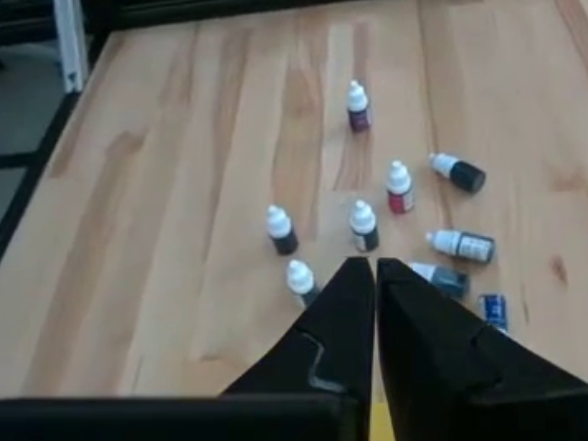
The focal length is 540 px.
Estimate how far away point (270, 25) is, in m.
0.615
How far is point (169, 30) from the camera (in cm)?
64.5
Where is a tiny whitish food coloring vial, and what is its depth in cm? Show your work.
Pixel: (459, 245)
Endpoints: (426, 237), (492, 250)
Size in pixels = √((492 - 426)² + (250 - 237)²) = 67 px
True size ≈ 4.7 cm
Depth = focal length · true size / size in pixels = 540 · 4.7 / 67 = 37.9 cm
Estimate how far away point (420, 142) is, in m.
0.465
